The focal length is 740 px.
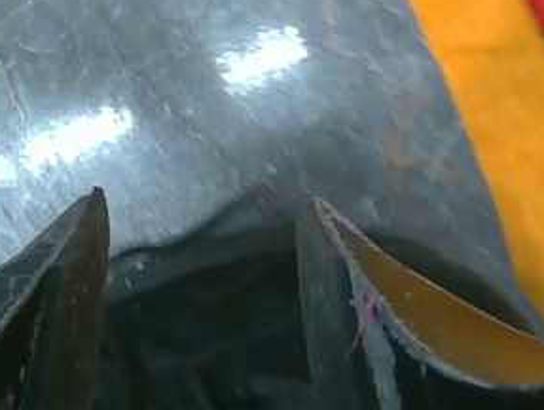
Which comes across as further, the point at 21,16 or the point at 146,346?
the point at 21,16

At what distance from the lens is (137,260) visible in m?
0.287

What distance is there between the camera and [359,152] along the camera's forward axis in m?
0.279

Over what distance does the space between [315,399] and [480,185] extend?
0.107 metres

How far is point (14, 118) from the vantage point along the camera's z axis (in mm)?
301

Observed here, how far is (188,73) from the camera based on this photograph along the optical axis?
0.946 ft

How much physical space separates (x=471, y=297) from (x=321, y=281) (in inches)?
4.44

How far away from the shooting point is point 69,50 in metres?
0.297

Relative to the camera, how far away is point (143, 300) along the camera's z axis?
0.803 ft

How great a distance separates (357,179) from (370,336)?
7.59 inches

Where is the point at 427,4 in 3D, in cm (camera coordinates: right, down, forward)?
(5.6, -7.3, 26.8)

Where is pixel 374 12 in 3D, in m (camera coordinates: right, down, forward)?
(0.038, -0.073, 0.277)

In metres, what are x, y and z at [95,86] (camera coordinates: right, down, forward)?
(-0.072, -0.048, 0.295)

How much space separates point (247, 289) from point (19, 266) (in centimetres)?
13.3

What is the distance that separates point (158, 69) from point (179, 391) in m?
0.133

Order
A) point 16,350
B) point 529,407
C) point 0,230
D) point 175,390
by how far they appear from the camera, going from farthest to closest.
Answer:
point 0,230
point 175,390
point 16,350
point 529,407

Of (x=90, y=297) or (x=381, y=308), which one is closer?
(x=381, y=308)

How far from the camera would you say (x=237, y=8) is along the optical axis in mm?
285

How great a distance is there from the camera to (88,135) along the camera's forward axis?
0.970 feet

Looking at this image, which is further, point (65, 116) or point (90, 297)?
point (65, 116)

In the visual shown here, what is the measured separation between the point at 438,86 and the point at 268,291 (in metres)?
0.103

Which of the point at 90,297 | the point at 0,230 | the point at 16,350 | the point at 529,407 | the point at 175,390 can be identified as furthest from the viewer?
the point at 0,230

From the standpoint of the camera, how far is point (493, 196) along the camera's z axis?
0.884ft
